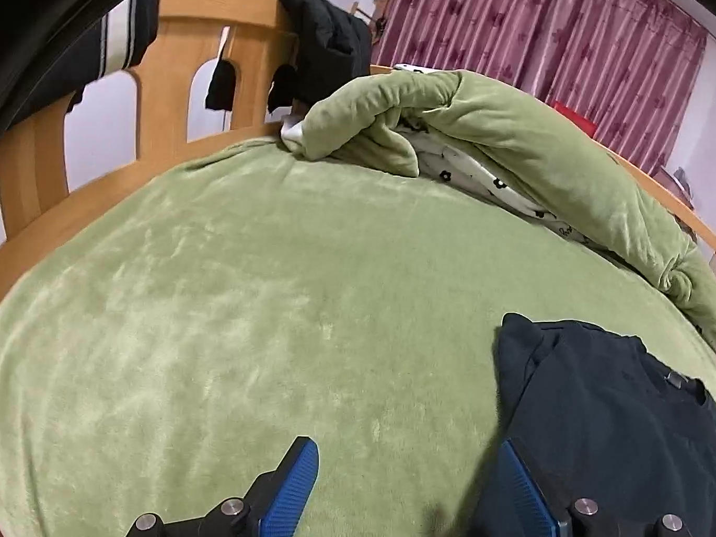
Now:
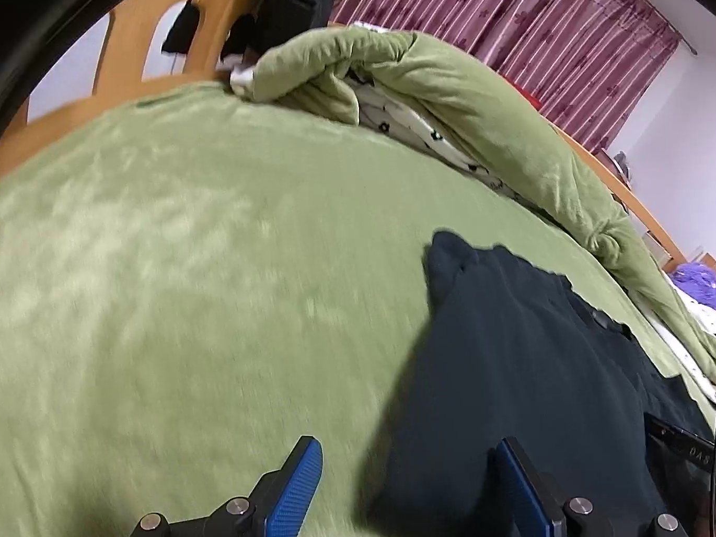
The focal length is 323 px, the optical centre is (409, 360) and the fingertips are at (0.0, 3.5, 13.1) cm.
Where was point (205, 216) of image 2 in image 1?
[263, 318]
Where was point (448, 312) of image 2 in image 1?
[517, 421]
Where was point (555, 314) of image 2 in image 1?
[626, 397]
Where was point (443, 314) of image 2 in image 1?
[512, 424]
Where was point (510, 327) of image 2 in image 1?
[579, 437]
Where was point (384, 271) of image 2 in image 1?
[453, 372]
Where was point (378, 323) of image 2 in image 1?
[444, 442]
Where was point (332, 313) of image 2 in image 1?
[397, 433]
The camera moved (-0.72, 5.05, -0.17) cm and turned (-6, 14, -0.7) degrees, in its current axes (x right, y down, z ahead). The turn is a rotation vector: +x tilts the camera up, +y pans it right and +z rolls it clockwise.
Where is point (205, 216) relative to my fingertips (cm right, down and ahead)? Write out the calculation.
In image 1: (263, 318)
Lens distortion: too large to triangulate
Depth by eye ≈ 18.2 cm
Right of the camera ≈ -14.8 cm
Down from the camera ≈ -10.4 cm
Offset = (right, down, depth) − fingertips = (-14.8, -10.4, 18.2) − (0.0, 3.5, 13.1) = (-14.8, -13.9, 5.1) cm
Between the fingers? no
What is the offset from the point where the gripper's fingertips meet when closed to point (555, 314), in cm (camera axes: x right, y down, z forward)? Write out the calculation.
In image 1: (626, 397)
Lens distortion: too large to triangulate
Depth by eye ≈ 24.9 cm
Right of the camera ≈ 12.3 cm
Down from the camera ≈ -3.8 cm
Offset = (right, down, depth) − fingertips = (12.3, -3.8, 24.9) − (0.0, 3.5, 13.1) = (12.3, -7.3, 11.8) cm
Between the fingers? no
